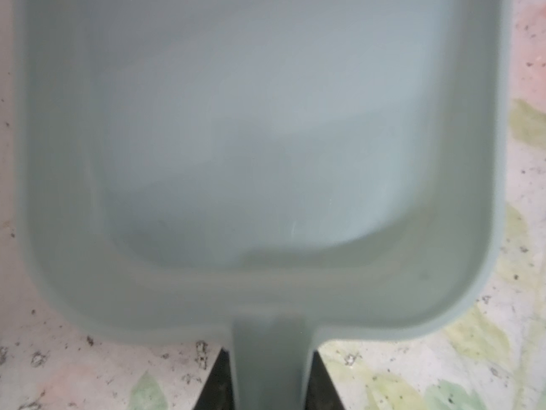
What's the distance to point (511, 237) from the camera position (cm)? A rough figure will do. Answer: 13 cm
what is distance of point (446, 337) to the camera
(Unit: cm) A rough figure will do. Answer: 13 cm
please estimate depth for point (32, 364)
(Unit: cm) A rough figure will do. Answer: 11 cm
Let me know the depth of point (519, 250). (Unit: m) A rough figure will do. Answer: 0.13 m
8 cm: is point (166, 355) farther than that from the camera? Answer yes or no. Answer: Yes
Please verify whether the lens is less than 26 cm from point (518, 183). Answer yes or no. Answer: Yes
